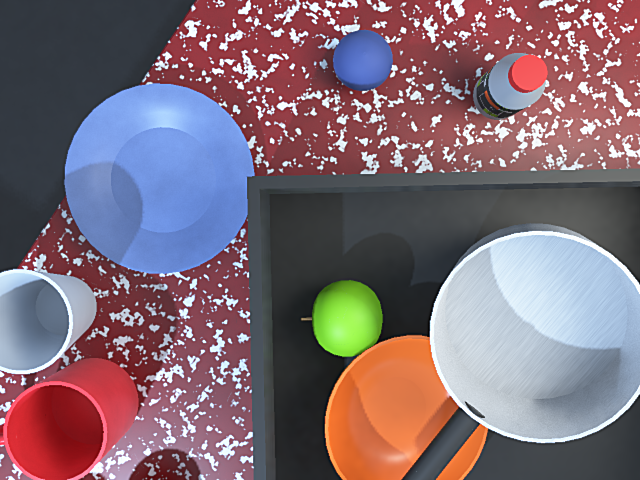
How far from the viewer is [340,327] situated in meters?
0.654

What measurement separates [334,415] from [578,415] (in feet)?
0.715

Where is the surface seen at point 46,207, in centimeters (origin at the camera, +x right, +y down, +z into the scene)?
(-59.3, -7.0, 156.8)

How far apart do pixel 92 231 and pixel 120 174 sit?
6.3cm

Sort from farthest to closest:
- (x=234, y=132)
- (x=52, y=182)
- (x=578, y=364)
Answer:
1. (x=52, y=182)
2. (x=234, y=132)
3. (x=578, y=364)

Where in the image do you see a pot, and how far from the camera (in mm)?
[533,340], 659 mm

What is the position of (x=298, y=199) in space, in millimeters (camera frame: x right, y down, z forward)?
(-21, -40, 722)

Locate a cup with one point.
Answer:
(41, 318)

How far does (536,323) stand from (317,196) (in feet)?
0.791

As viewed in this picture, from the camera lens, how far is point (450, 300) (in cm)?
67.3

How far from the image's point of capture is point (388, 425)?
71.4cm

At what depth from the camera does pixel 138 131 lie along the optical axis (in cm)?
71.9

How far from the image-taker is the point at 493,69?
0.646 metres

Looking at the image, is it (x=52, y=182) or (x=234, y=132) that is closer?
(x=234, y=132)

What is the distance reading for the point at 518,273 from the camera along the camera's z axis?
2.150ft

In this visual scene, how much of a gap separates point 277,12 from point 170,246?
0.256 metres

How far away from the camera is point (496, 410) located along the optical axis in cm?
62.1

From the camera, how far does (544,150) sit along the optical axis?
28.49 inches

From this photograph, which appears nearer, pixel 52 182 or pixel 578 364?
pixel 578 364
